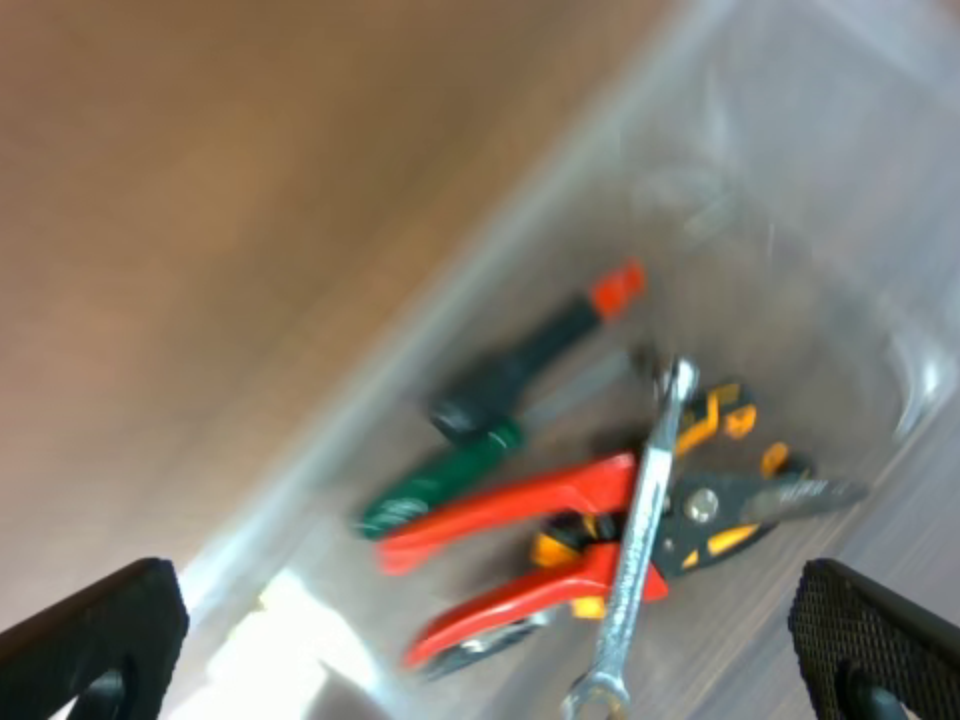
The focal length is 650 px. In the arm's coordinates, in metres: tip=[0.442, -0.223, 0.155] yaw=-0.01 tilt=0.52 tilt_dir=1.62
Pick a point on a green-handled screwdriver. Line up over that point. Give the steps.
Green-handled screwdriver: at (449, 473)
Spot straight below the gripper: (504, 473)
Error right in the picture ≈ -0.021 m
Error up in the picture ≈ 0.001 m
Picture right, in the arm's axes = (cos(yaw), sin(yaw)) = (cos(-0.01), sin(-0.01)) = (1.000, -0.010)
Picture up, in the arm's axes = (-sin(yaw), cos(yaw)) = (0.010, 1.000)
Move = error right × picture right + error up × picture up = -0.021 × (1.000, -0.010) + 0.001 × (0.010, 1.000) = (-0.021, 0.001) m
New position = tip + move = (0.442, -0.223) + (-0.021, 0.001) = (0.421, -0.222) m
Length of the move = √((-0.021)² + 0.001²) = 0.021 m
Lined up before the move (within 0.02 m)? 0.021 ≥ 0.02, so no
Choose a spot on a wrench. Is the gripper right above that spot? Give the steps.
Wrench: at (601, 687)
Spot straight below the gripper: (504, 473)
Error right in the picture ≈ 0.038 m
Error up in the picture ≈ -0.082 m
Picture right, in the arm's axes = (cos(yaw), sin(yaw)) = (cos(-0.01), sin(-0.01)) = (1.000, -0.010)
Picture up, in the arm's axes = (-sin(yaw), cos(yaw)) = (0.010, 1.000)
Move = error right × picture right + error up × picture up = 0.038 × (1.000, -0.010) + (-0.082) × (0.010, 1.000) = (0.037, -0.082) m
New position = tip + move = (0.442, -0.223) + (0.037, -0.082) = (0.479, -0.305) m
Length of the move = √(0.037² + (-0.082)²) = 0.090 m
Lined up (within 0.02 m)? 0.090 ≥ 0.02, so no
